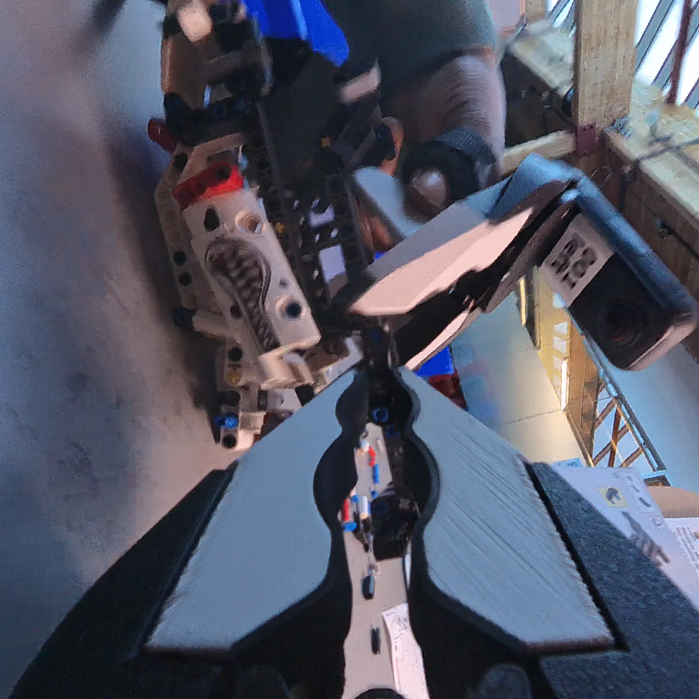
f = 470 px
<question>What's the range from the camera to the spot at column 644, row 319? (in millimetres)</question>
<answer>Roughly 220 mm.</answer>
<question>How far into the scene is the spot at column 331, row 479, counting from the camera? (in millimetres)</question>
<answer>95 mm or so.</answer>
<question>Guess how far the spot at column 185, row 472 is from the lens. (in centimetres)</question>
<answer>Somewhere near 15.0 cm.</answer>
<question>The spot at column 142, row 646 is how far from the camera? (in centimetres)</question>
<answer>About 6.0 cm from the camera.</answer>
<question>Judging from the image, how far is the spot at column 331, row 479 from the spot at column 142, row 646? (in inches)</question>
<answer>1.7 in or so.</answer>
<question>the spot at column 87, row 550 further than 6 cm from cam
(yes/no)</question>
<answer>yes</answer>
